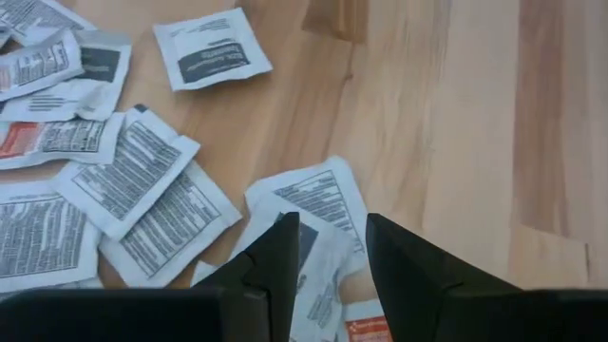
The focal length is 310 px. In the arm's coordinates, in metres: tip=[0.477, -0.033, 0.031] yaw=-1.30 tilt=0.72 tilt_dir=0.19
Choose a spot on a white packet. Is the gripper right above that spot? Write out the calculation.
White packet: pixel (318, 214)
Spot straight below the gripper: (321, 238)
Offset right in the picture ≈ -0.002 m
Offset up in the picture ≈ 0.012 m
Picture right, in the arm's axes = (cos(yaw), sin(yaw)) = (cos(-1.30), sin(-1.30)) = (0.267, -0.964)
Picture up, in the arm's axes = (-sin(yaw), cos(yaw)) = (0.964, 0.267)
Move = offset right × picture right + offset up × picture up = -0.002 × (0.267, -0.964) + 0.012 × (0.964, 0.267) = (0.011, 0.005) m
Goal = tip + move = (0.477, -0.033) + (0.011, 0.005) = (0.488, -0.028) m
Length of the move = √(0.011² + 0.005²) = 0.012 m
Lined up (within 0.02 m)? 0.012 < 0.02, so yes
